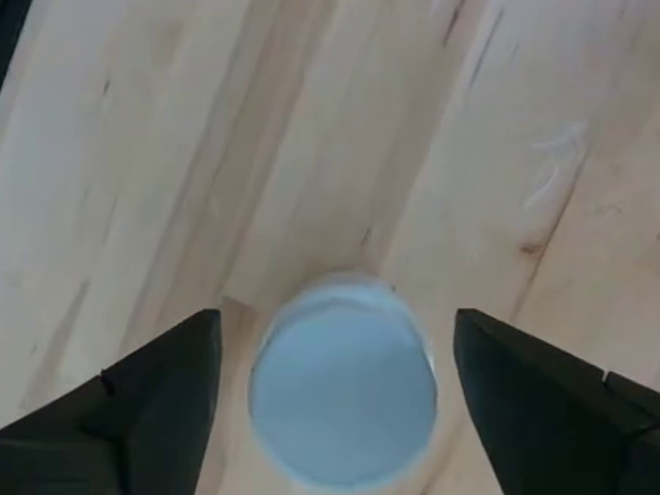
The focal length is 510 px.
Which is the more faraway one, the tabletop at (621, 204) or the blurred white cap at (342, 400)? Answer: tabletop
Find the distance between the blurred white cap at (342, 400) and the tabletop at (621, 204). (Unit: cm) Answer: 12
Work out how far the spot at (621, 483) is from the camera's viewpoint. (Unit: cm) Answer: 6
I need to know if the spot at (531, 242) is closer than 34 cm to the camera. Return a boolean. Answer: true
